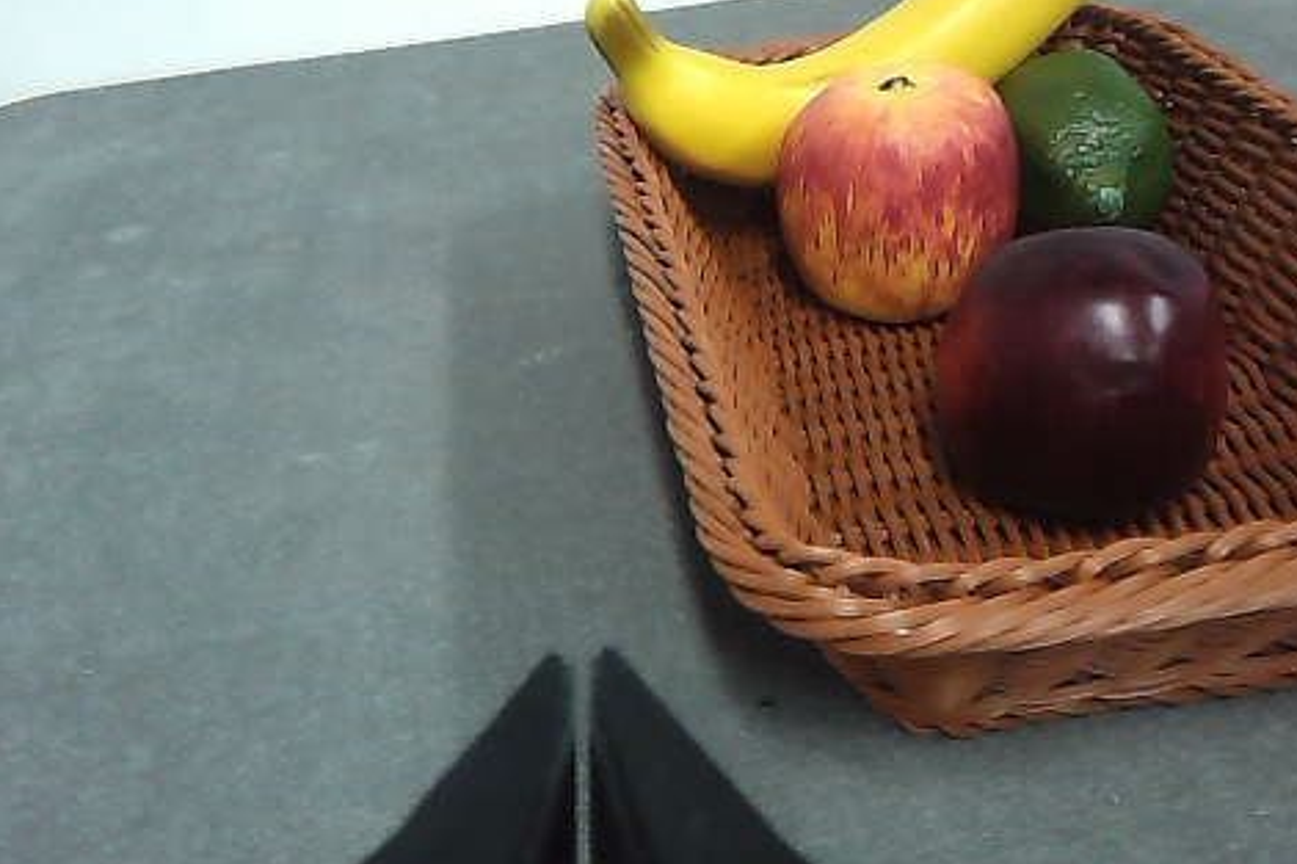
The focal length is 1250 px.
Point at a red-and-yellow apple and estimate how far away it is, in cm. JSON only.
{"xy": [895, 189], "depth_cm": 34.1}
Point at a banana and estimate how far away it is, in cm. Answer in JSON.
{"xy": [895, 17], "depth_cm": 41.3}
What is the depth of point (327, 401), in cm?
39.3
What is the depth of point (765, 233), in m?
0.43
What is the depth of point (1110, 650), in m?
0.23
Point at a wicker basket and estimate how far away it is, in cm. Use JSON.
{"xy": [978, 597], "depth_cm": 20.8}
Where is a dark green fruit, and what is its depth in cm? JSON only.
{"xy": [1088, 139], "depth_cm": 36.7}
